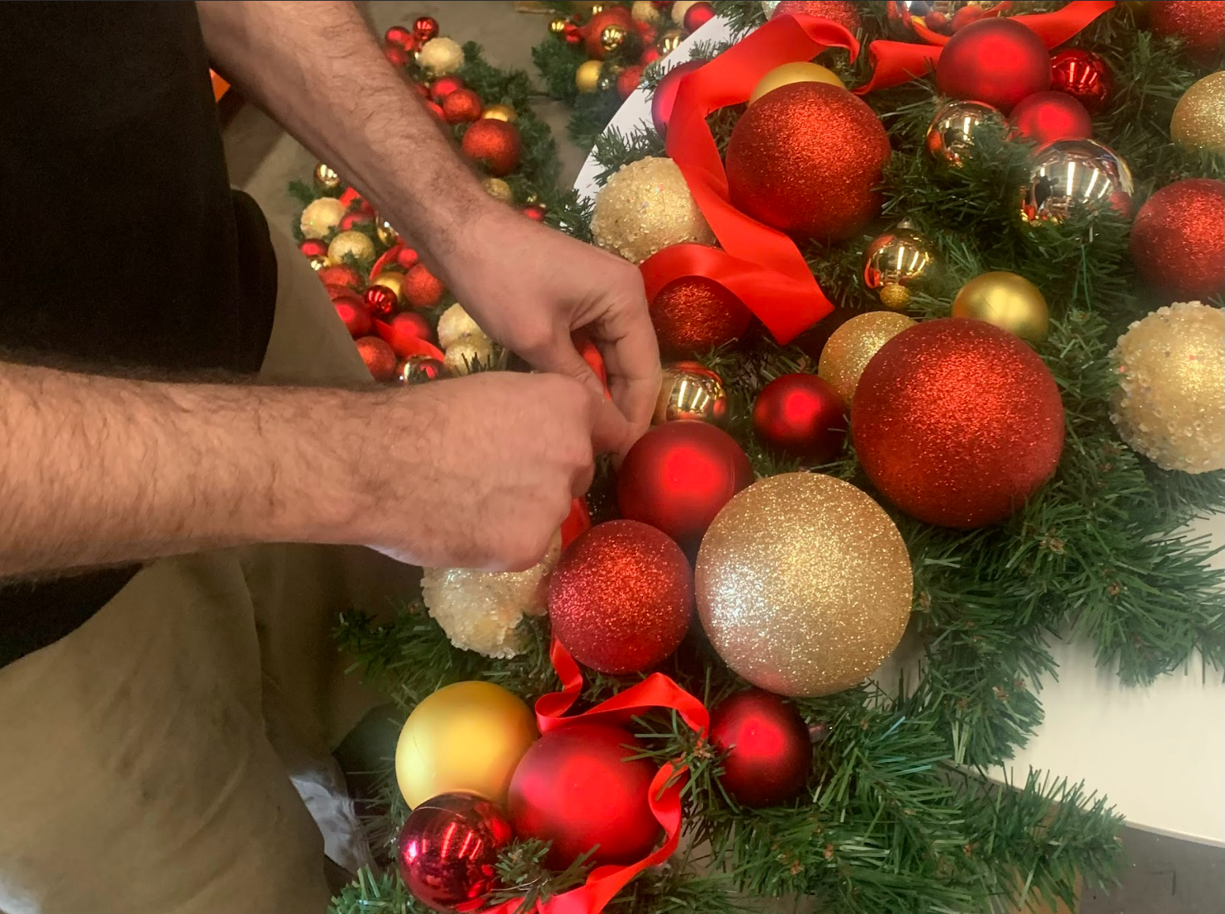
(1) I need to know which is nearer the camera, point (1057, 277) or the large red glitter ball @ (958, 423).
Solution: the large red glitter ball @ (958, 423)
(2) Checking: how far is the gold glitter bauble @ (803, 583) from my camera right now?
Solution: approximately 59.8cm
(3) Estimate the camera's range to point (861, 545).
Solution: approximately 60.3cm
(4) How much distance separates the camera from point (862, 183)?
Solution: approximately 77.6cm
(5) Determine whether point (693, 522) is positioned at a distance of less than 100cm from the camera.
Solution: yes
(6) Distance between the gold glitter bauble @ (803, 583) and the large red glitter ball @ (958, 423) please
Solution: approximately 12.6cm
